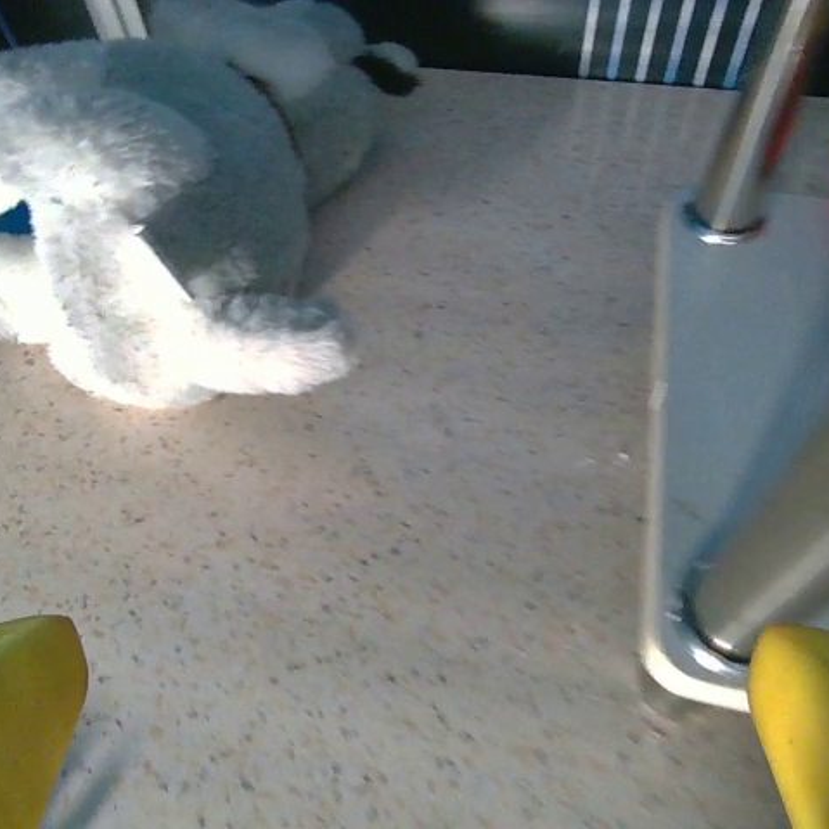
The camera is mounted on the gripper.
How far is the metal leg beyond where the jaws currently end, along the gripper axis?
About 207 millimeters.
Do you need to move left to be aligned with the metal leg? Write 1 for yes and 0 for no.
0
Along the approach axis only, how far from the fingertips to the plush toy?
About 158 millimeters.
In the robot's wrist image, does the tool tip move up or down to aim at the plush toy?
Up.
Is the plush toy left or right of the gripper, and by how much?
90 millimeters left.
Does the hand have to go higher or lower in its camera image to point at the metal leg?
Up.
